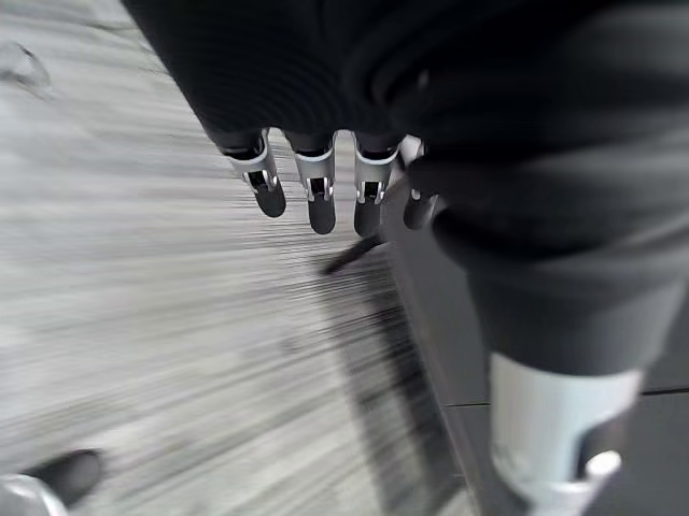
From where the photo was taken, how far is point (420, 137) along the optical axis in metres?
0.062

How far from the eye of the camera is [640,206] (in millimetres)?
47

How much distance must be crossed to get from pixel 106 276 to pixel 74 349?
11.4 cm

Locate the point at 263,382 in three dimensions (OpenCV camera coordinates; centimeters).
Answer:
(-15.7, 18.6, 60.4)

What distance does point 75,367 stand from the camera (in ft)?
1.559

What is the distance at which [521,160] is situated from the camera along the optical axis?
0.161ft

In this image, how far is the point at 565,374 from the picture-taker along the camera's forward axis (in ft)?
0.212

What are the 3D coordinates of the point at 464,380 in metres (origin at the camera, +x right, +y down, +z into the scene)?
(0.171, 0.154, 0.512)

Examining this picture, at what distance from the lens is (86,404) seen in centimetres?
46.7

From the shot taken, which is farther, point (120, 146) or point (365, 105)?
point (120, 146)

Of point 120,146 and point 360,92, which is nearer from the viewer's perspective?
point 360,92

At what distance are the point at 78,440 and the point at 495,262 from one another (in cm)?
59.0

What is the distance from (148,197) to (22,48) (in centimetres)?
31.8

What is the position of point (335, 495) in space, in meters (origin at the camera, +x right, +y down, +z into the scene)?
(-0.029, 0.394, 0.616)

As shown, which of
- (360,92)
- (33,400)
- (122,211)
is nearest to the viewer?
(360,92)

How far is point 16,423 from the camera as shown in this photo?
16.62 inches

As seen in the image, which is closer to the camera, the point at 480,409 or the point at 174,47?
the point at 174,47

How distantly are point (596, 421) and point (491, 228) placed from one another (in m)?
0.047

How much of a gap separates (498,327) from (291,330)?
0.626 meters

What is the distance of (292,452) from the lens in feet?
1.952

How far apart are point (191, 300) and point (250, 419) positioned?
0.742ft

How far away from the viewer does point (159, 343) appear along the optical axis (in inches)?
21.08

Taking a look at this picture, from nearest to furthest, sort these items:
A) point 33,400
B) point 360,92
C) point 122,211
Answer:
1. point 360,92
2. point 33,400
3. point 122,211
